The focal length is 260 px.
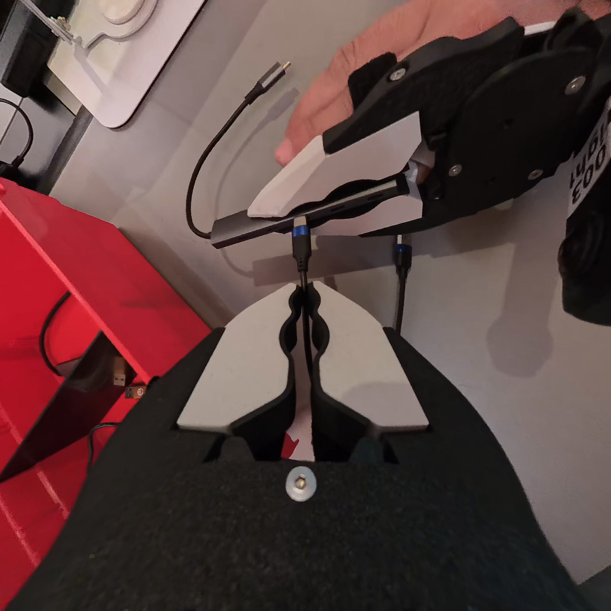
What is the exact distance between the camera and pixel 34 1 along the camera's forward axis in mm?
267

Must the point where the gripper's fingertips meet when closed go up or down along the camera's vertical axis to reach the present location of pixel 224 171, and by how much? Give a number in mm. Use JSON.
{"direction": "up", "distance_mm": 115}

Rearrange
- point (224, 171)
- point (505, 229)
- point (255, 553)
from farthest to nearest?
1. point (224, 171)
2. point (505, 229)
3. point (255, 553)

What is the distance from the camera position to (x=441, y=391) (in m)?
0.072

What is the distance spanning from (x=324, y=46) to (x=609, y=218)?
242 mm

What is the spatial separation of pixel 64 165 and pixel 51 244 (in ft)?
0.697

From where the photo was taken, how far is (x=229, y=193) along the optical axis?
0.777 feet

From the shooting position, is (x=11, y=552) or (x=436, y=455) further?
(x=11, y=552)

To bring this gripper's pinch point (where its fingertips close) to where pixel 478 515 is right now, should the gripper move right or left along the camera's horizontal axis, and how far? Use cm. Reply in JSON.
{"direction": "right", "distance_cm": 3.2}

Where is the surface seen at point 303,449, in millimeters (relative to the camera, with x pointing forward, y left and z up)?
(219, 2, -122)

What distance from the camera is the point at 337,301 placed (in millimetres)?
109

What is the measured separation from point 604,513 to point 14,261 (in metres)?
0.491

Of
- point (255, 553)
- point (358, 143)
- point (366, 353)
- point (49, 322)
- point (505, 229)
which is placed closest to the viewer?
point (255, 553)

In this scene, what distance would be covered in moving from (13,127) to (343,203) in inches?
17.79

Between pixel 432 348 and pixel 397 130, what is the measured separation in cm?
14.5

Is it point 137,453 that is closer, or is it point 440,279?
point 137,453

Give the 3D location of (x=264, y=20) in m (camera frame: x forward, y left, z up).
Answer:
(0.226, 0.036, 0.252)

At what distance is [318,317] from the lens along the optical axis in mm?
99

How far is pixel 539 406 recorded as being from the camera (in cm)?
17.2

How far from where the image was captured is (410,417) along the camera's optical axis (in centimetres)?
6.5

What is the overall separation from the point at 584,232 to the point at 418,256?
105mm

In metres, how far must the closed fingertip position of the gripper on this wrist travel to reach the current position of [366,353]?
0.068

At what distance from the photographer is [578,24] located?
0.084 m

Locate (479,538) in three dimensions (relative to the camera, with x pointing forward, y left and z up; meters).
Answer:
(0.042, -0.029, -0.039)

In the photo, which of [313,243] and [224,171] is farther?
[224,171]

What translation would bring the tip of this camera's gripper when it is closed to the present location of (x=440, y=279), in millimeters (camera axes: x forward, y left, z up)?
(46, -101, 9)

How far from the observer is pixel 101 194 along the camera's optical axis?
11.01 inches
